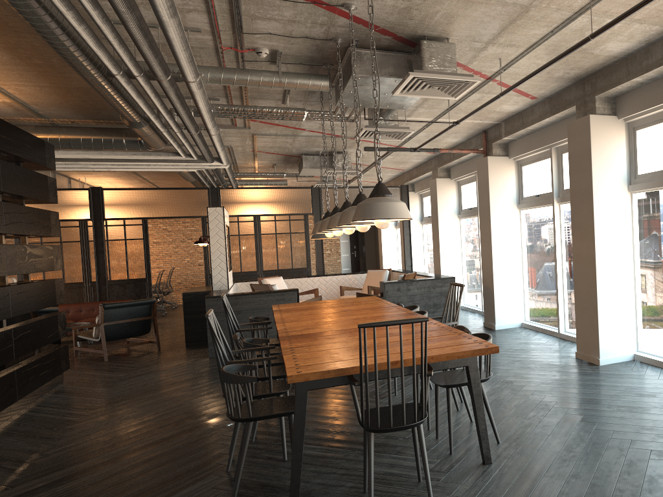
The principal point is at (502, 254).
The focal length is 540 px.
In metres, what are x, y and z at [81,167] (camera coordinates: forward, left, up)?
(7.57, 5.91, 1.22)

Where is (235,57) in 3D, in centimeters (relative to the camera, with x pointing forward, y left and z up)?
(470, 233, 171)

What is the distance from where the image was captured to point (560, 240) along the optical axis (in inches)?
291

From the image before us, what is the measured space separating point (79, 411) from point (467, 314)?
608 centimetres

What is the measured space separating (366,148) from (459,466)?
5.37 m

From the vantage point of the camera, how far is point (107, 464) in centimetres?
370

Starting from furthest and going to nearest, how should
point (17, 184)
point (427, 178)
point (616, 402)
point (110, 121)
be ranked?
point (427, 178) → point (110, 121) → point (17, 184) → point (616, 402)

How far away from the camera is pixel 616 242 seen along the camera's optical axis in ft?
19.2

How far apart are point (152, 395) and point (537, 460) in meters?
4.26

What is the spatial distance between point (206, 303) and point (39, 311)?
1.78 m

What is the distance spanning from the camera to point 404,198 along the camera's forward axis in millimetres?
12563

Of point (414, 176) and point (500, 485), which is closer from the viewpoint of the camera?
point (500, 485)

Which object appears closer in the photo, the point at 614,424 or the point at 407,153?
the point at 614,424

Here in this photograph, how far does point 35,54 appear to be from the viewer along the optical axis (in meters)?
4.39

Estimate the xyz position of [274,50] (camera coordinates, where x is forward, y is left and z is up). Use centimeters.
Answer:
(457, 194, 173)

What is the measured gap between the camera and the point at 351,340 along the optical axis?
3579 mm

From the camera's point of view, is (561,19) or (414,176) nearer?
(561,19)

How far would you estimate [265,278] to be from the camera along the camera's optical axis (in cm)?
994

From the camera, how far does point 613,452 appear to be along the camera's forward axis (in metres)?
3.47

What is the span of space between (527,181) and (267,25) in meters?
4.80

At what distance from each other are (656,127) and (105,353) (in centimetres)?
770

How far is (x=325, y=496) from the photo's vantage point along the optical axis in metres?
3.07

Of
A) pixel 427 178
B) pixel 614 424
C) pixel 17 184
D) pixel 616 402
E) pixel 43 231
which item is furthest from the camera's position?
pixel 427 178
